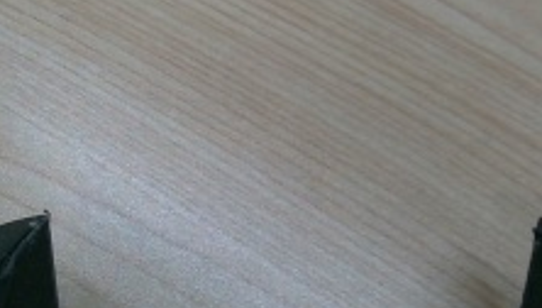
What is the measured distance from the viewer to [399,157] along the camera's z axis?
122 mm

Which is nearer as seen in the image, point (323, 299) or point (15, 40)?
point (323, 299)

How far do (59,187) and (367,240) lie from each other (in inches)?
2.69

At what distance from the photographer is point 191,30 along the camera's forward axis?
0.134 metres

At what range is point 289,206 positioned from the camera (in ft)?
0.380

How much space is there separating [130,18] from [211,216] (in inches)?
2.23

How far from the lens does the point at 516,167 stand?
12.3cm

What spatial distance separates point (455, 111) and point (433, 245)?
0.111ft

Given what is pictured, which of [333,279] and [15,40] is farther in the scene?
[15,40]

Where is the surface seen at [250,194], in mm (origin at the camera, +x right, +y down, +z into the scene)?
(-5, 9, 116)

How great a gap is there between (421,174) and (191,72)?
5.9 centimetres

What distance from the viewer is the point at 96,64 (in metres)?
0.129

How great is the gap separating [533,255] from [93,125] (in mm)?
93

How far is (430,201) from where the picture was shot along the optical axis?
11.8 centimetres

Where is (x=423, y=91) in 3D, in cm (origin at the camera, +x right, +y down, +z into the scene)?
(3.6, -1.4, 13.0)

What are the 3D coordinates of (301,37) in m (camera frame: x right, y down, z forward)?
(0.007, -0.028, 0.135)

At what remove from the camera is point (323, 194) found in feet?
0.385

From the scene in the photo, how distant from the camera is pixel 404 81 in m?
0.131

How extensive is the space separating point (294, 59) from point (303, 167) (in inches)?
1.12

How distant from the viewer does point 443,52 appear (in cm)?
13.5
